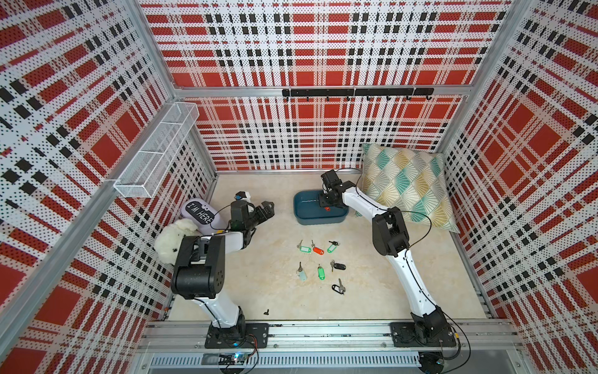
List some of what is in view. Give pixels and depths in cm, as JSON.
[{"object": "key with flat green tag", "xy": [306, 249], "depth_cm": 95.2}, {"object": "black key with green tag", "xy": [332, 247], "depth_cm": 95.7}, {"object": "white wire mesh shelf", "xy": [143, 175], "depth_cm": 70.1}]
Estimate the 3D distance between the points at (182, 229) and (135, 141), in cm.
32.2
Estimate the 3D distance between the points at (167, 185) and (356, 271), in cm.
81.6
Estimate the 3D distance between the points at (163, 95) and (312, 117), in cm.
59.5
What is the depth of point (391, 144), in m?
1.174
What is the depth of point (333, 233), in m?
1.010
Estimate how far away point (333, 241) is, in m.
0.974
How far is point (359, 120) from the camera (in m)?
1.063
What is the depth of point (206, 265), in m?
0.492
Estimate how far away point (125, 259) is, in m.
0.688
